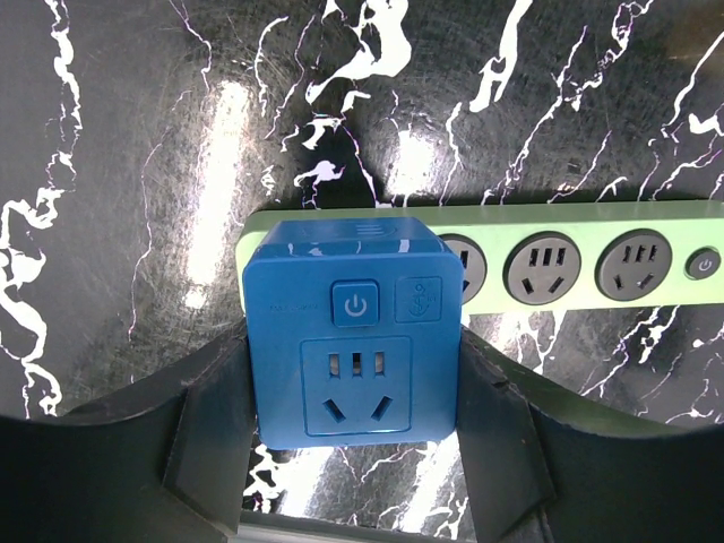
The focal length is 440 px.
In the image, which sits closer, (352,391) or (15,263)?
(352,391)

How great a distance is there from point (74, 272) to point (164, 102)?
0.315ft

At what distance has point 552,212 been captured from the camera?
8.18 inches

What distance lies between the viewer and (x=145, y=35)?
0.580 feet

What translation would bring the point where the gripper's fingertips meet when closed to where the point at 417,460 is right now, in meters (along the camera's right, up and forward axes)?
(0.037, -0.101, 0.136)

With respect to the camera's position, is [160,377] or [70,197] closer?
[160,377]

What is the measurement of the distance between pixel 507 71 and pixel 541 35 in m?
0.02

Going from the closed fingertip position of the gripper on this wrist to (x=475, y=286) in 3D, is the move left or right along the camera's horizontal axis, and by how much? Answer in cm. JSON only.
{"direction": "right", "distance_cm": 5.3}

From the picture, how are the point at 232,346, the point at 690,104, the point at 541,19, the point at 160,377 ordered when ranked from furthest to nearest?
the point at 690,104
the point at 541,19
the point at 232,346
the point at 160,377

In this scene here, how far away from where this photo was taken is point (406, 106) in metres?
0.20

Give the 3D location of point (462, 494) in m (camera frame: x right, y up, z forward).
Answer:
(0.067, -0.149, 0.297)

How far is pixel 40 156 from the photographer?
0.629 ft

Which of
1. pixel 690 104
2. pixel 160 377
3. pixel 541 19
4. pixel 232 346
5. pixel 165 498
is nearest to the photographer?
pixel 165 498

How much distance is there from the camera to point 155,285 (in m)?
0.22

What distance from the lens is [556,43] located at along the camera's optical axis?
0.19 metres

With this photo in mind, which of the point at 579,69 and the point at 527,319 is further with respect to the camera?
the point at 527,319

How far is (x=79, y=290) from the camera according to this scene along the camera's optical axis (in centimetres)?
21.8

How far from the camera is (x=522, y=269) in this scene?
200 millimetres

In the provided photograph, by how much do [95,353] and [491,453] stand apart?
0.716 feet

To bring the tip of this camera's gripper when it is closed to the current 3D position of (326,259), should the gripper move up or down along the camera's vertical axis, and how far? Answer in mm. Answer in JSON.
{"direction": "up", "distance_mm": 24}

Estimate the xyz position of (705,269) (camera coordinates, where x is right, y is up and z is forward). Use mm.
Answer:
(164, 3, 210)

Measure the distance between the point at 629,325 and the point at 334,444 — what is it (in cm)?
21.0

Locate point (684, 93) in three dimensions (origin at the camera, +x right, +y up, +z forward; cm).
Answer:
(15.1, 8.6, 20.5)

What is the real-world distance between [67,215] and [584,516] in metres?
0.23

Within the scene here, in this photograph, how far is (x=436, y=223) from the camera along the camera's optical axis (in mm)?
196

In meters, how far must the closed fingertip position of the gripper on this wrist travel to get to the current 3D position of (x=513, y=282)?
0.09

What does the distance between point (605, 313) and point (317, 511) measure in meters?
0.22
